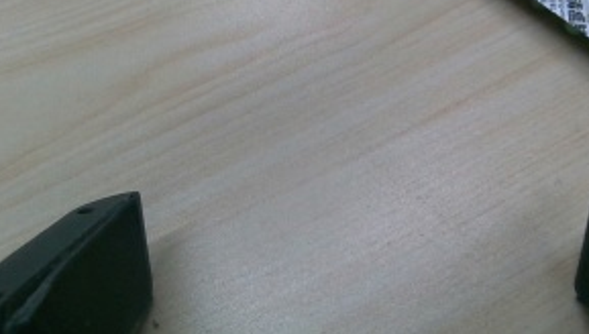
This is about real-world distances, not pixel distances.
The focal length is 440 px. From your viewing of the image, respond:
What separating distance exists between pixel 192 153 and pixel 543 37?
0.362ft

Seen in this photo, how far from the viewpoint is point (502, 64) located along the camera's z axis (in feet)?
0.420

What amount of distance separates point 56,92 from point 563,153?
0.141 metres

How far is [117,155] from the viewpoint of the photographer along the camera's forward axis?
0.119 meters

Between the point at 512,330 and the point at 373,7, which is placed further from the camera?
the point at 373,7

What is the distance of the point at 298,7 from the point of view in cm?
14.1

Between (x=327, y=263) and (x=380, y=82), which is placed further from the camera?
(x=380, y=82)

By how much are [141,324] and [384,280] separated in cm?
5.5

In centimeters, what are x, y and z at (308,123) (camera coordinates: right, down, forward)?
(0.4, -1.2, 12.1)

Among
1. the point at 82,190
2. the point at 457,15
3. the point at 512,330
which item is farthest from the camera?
the point at 457,15

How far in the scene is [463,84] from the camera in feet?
0.411

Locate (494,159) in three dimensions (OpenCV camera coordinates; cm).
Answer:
(5.3, -0.2, 11.4)

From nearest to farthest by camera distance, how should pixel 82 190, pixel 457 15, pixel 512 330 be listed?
pixel 512 330, pixel 82 190, pixel 457 15

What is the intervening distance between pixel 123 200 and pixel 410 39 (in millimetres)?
96

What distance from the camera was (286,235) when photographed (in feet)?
0.350

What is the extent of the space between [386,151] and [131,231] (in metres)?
0.066

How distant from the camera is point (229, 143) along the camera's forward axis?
0.391 ft

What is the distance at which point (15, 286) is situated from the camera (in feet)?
0.190

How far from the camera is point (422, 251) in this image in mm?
103

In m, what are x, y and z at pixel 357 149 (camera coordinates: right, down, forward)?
(0.017, -0.005, 0.117)

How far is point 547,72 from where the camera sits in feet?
0.414

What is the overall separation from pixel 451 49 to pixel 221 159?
0.075m
